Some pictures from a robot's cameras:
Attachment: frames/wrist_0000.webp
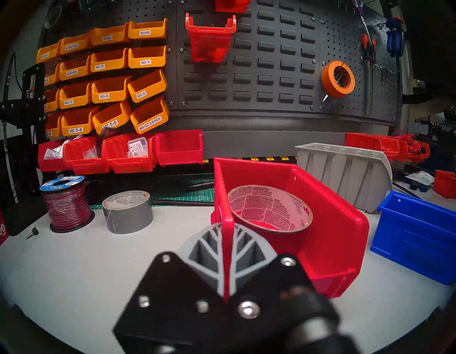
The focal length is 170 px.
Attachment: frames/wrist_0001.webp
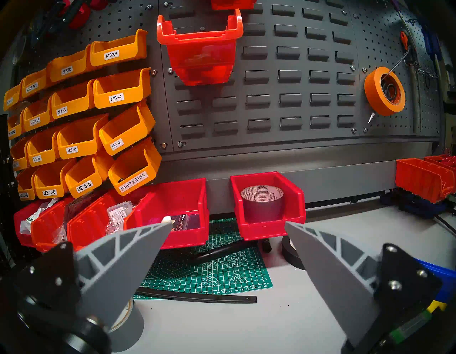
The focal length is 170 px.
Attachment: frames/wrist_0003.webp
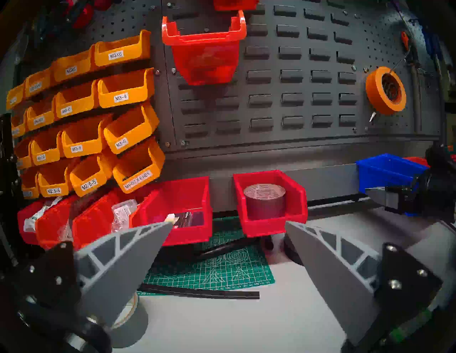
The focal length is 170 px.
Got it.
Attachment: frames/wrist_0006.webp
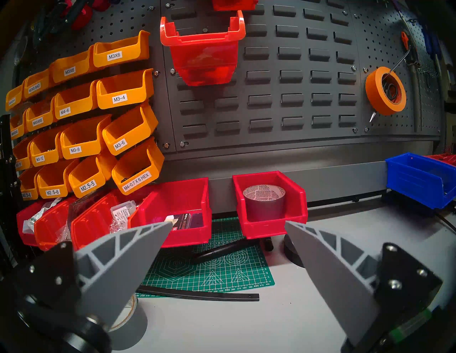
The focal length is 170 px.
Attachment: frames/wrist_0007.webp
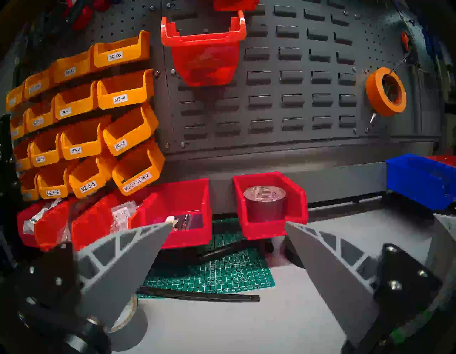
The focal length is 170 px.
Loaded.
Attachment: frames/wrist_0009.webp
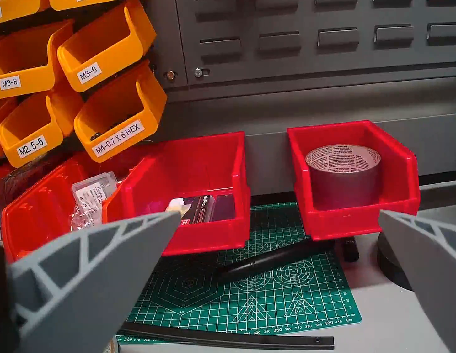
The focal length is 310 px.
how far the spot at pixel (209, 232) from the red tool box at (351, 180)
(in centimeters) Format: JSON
{"estimate_cm": 14.3}
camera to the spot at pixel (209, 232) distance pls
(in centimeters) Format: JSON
{"estimate_cm": 27.2}
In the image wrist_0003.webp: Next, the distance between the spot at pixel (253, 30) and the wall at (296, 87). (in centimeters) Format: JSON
{"estimate_cm": 15.1}
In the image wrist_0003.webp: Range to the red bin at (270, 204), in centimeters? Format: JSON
{"estimate_cm": 29.9}
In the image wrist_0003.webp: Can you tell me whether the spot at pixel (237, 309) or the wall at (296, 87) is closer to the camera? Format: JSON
{"estimate": "spot at pixel (237, 309)"}
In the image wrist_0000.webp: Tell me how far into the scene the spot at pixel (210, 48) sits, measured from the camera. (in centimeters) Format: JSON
{"estimate_cm": 35.6}
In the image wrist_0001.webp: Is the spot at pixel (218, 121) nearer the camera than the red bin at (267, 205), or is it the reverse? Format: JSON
{"estimate": "red bin at (267, 205)"}
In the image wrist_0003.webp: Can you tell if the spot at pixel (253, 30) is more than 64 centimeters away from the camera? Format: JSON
{"estimate": false}
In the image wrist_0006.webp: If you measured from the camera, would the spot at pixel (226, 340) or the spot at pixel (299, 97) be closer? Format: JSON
{"estimate": "spot at pixel (226, 340)"}
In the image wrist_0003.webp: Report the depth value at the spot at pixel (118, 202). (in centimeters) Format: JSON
{"estimate_cm": 33.8}
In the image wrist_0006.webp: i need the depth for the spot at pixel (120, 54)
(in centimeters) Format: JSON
{"estimate_cm": 24.9}
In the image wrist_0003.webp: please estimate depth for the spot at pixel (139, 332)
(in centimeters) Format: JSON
{"estimate_cm": 19.7}
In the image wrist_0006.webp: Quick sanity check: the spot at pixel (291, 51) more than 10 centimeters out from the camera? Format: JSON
{"estimate": true}
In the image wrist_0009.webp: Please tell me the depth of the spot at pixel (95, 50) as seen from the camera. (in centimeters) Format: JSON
{"estimate_cm": 35.4}
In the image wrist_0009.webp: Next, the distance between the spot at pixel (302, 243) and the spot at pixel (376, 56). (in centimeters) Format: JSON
{"estimate_cm": 25.7}
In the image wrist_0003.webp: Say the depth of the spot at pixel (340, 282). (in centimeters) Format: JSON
{"estimate_cm": 6.2}
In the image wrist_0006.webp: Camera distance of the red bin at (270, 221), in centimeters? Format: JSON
{"estimate_cm": 26.3}
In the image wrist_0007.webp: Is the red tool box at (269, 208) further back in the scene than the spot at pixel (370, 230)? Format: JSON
{"estimate": false}
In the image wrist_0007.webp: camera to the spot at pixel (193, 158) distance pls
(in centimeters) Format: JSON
{"estimate_cm": 39.4}
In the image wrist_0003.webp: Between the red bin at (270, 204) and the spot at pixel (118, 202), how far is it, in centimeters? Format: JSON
{"estimate_cm": 30.3}
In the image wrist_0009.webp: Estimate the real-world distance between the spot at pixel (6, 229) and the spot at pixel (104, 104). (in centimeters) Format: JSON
{"estimate_cm": 18.1}
